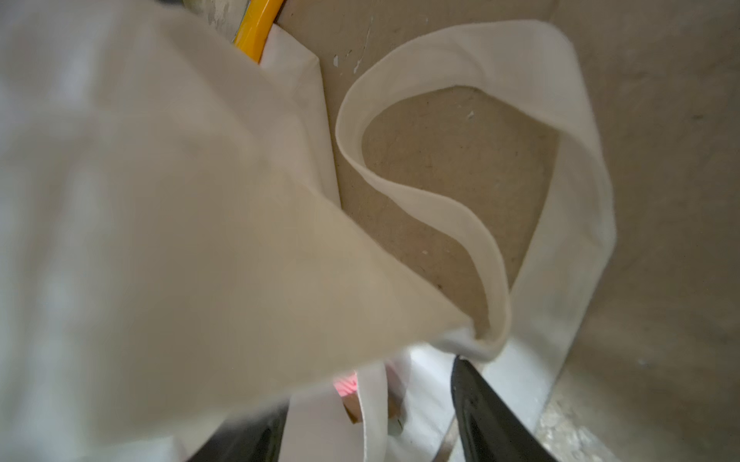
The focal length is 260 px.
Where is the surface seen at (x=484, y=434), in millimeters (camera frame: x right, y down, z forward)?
(31, 51, 70)

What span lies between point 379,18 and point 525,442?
0.622ft

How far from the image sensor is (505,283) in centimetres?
11.1

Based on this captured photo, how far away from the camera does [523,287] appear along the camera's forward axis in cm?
10.7

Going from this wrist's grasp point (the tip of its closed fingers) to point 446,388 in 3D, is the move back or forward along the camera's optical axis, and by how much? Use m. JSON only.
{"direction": "forward", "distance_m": 0.033}

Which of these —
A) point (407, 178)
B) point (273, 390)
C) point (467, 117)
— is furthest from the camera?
point (407, 178)

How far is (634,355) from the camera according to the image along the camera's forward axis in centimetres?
8.7

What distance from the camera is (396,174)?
146 mm

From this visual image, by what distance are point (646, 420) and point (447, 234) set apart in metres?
0.09

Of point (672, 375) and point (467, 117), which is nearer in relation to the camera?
point (672, 375)

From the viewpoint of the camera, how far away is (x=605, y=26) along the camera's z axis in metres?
0.09

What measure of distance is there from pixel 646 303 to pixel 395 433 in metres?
0.13

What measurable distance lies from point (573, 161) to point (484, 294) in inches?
2.36

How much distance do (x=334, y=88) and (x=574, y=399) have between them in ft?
0.65

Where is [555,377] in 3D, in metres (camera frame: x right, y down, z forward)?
(0.073, 0.054, 0.101)

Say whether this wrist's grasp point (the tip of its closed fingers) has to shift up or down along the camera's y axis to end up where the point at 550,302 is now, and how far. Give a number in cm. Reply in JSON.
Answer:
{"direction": "up", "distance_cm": 2.4}

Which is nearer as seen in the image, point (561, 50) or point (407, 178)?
point (561, 50)

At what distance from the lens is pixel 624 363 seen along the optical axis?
8.8 centimetres

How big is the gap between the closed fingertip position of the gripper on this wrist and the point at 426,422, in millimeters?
67

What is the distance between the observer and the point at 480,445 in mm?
79

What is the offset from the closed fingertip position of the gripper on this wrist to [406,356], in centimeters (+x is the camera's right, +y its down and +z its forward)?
(2.0, 1.4, 4.7)

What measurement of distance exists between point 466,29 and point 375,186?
3.26 inches

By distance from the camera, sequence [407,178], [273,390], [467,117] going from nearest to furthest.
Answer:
1. [273,390]
2. [467,117]
3. [407,178]

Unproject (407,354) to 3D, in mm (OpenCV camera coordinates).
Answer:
(21, 63, 142)

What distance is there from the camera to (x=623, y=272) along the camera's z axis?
8.8 cm

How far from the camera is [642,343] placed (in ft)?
0.28
